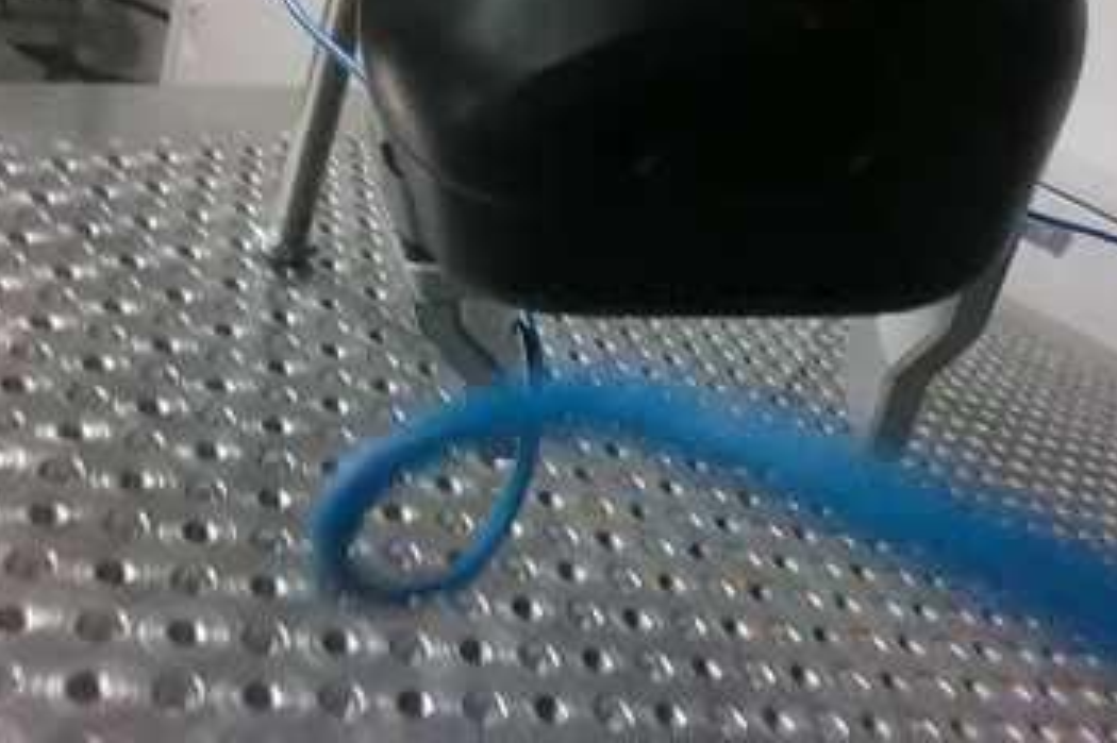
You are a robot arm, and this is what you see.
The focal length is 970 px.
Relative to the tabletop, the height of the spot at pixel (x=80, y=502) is 0.0 cm.
